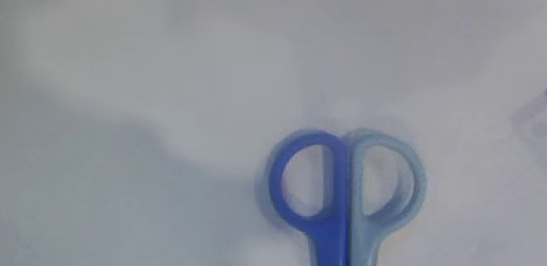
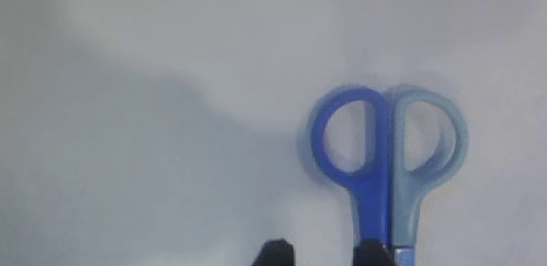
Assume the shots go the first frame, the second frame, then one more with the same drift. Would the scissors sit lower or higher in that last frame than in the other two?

Higher.

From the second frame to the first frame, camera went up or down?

Up.

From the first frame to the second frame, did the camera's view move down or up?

Down.

